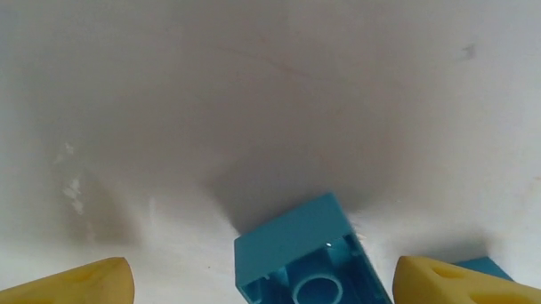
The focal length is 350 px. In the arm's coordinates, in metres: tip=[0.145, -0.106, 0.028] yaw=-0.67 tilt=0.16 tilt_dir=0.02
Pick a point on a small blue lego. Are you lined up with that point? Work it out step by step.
Small blue lego: at (314, 284)
Where the gripper would land: (262, 275)
Gap right in the image: about 0.013 m
Gap up in the image: about 0.000 m
Image right, in the arm's axes = (cos(yaw), sin(yaw)) = (cos(-0.67), sin(-0.67)) = (0.784, -0.621)
Image up, in the arm's axes = (-sin(yaw), cos(yaw)) = (0.621, 0.784)
Move = gap right * image right + gap up * image up = 0.013 * (0.784, -0.621) + 0.000 * (0.621, 0.784) = (0.010, -0.008) m
New position = tip + move = (0.145, -0.106) + (0.010, -0.008) = (0.155, -0.114) m
Distance to move = sqrt(0.010^2 + (-0.008)^2) = 0.013 m
Lined up (within 0.02 m)? 0.013 < 0.02, so yes
